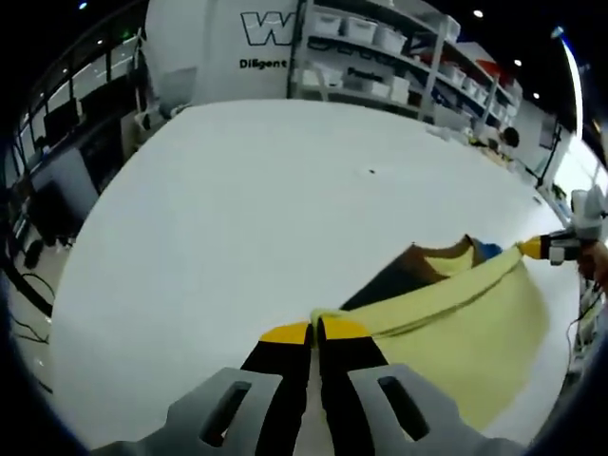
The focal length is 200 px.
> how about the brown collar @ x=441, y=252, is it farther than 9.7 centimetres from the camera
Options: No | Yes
Yes
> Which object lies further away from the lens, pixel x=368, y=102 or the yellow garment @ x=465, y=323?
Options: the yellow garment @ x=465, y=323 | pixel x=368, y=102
pixel x=368, y=102
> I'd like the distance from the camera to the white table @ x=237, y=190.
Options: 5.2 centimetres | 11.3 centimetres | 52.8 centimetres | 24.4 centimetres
24.4 centimetres
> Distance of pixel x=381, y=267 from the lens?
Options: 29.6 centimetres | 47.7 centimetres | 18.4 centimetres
18.4 centimetres
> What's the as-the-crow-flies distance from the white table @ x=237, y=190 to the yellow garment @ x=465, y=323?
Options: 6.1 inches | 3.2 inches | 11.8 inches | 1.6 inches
11.8 inches
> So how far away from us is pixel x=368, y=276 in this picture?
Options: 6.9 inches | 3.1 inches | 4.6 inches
6.9 inches
